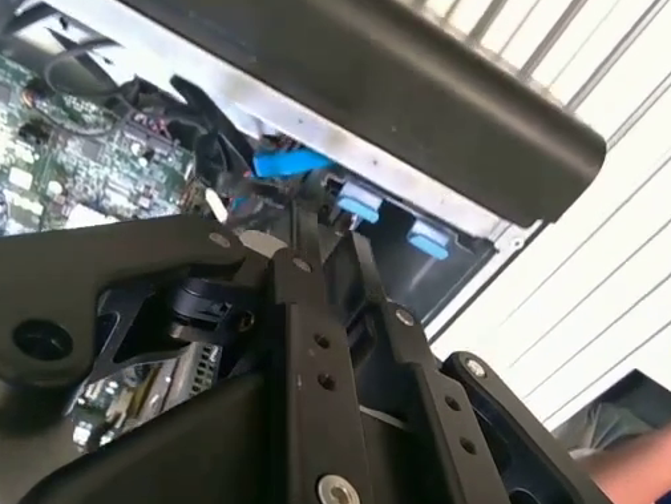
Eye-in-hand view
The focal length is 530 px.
<question>Q: distance between the point at x=303, y=398 and the point at x=573, y=45 (centimeters)?</question>
<answer>31.2 cm.</answer>
<question>how far is it the point at x=93, y=89 to the point at x=323, y=438
(in centimeters)</question>
<answer>31.2 cm.</answer>
<question>Based on this photo, what's the distance between the point at x=43, y=164 and the point at x=642, y=298 (centimeters)?</question>
<answer>45.4 cm.</answer>
<question>In terms of depth, which comes first from the camera: the point at x=444, y=423 or the point at x=93, y=89?</question>
<answer>The point at x=444, y=423.</answer>
<question>depth from camera for the point at x=323, y=438
(in centimeters)</question>
<answer>7.2 cm.</answer>
<question>Say which is nearer to the lens: the point at x=303, y=398 or the point at x=642, y=298.</question>
<answer>The point at x=303, y=398.</answer>
<question>Estimate how far from the lens the point at x=573, y=45 is. (in centimeters)</question>
<answer>31.5 cm.</answer>
